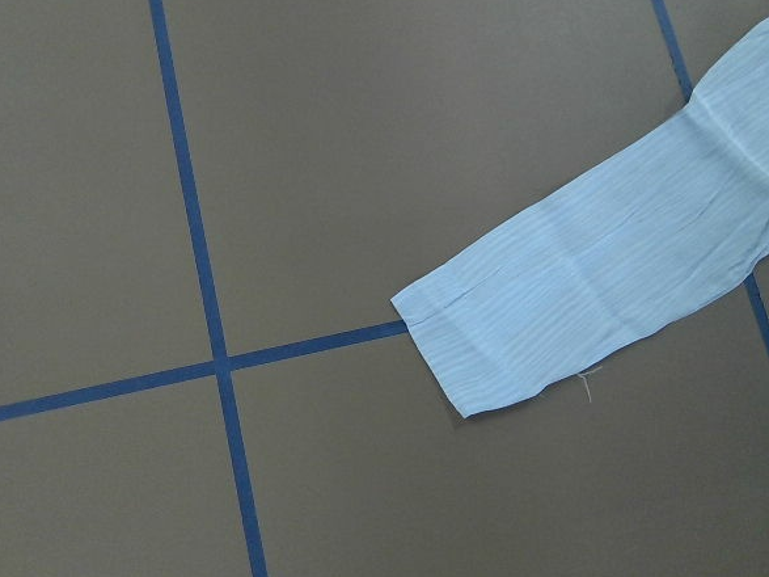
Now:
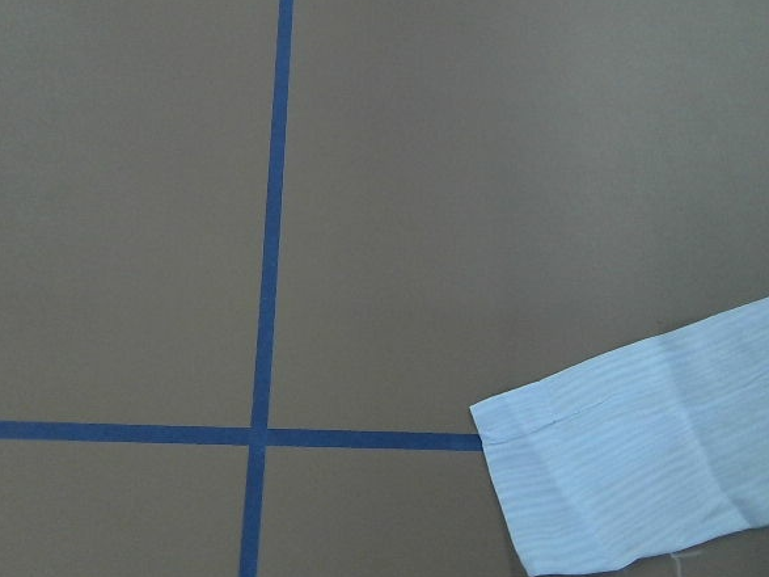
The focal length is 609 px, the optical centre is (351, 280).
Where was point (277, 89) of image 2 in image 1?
[163, 66]
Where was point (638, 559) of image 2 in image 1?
[550, 384]
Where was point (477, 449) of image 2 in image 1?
[403, 331]
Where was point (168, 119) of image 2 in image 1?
[75, 117]
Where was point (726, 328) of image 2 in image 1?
[596, 180]
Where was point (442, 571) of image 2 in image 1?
[394, 432]
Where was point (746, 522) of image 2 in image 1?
[636, 335]
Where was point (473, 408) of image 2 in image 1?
[393, 299]
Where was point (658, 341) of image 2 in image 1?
[540, 206]
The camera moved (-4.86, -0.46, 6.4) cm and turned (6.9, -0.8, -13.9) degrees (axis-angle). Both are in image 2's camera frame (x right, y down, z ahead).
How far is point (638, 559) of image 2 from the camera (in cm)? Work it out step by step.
In image 1: (550, 384)
Lens distortion: small
Corrected for the turn = (550, 384) rotated by (-6.9, 0.8, 13.9) degrees = (525, 510)
Parallax in x = 525 − 638 = -113 px
Pixels from centre = 525 − 351 = 174 px
Depth = (focal length × move right − pixels from centre × move ahead) ÷ parallax = (609 × (-4.86) − 174 × 6.4) ÷ (-113) = (-2959.74 − 1113.6) ÷ (-113) = -4073.34 ÷ (-113) = 36.0 cm
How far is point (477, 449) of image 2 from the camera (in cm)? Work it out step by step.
In image 1: (403, 331)
Lens distortion: small
Corrected for the turn = (403, 331) rotated by (-6.9, 0.8, 13.9) degrees = (390, 418)
Parallax in x = 390 − 477 = -87 px
Pixels from centre = 390 − 351 = 39 px
Depth = (focal length × move right − pixels from centre × move ahead) ÷ parallax = (609 × (-4.86) − 39 × 6.4) ÷ (-87) = (-2959.74 − 249.6) ÷ (-87) = -3209.34 ÷ (-87) = 36.9 cm
